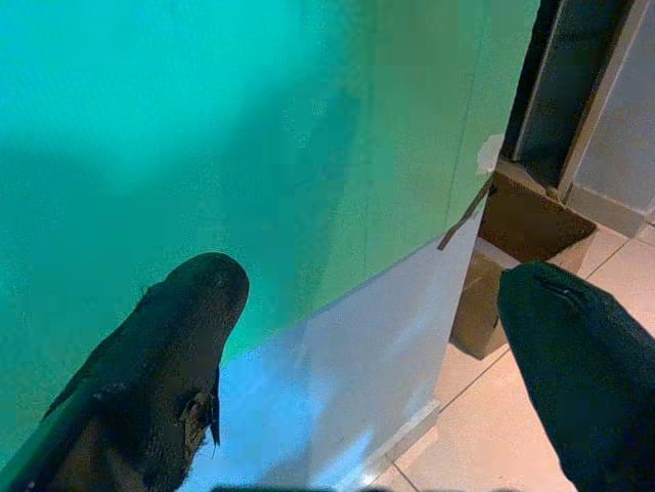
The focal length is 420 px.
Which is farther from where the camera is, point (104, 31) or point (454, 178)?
point (454, 178)

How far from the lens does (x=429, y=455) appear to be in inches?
31.42

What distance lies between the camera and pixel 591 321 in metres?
0.071

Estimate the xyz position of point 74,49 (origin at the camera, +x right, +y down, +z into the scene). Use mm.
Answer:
(-104, -79, 168)

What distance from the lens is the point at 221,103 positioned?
22.1 cm

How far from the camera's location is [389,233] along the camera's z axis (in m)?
0.398

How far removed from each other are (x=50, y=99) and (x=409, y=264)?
14.41 inches

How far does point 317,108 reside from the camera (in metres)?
0.263

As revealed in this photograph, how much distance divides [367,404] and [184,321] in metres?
0.631

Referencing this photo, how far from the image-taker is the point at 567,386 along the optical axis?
0.234 ft

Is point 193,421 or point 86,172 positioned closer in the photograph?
point 193,421

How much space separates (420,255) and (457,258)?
10.3cm

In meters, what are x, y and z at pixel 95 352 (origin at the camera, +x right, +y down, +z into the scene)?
(-0.037, 0.017, 0.065)

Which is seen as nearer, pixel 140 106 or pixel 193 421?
pixel 193 421

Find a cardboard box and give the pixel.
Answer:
[522, 220]

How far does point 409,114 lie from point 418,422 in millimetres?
693

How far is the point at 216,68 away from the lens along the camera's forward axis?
0.209 m

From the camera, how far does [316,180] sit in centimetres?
29.7
